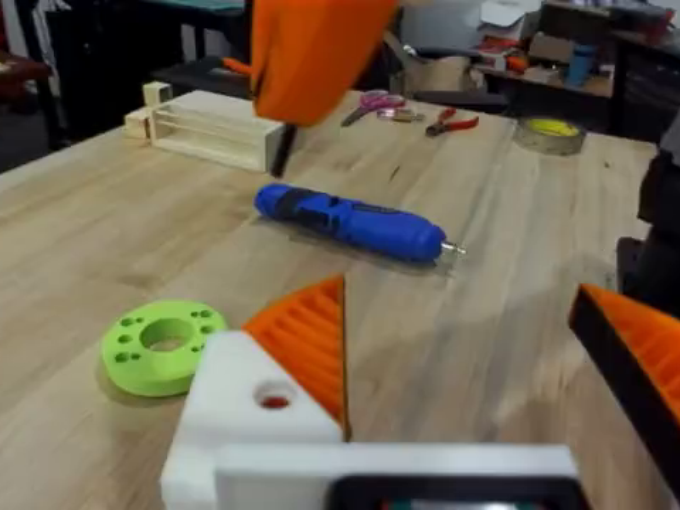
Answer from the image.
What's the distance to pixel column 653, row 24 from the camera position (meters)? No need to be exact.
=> Close to 2.07 meters.
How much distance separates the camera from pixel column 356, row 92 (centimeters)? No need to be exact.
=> Roughly 101 centimeters.
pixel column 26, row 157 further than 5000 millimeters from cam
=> no
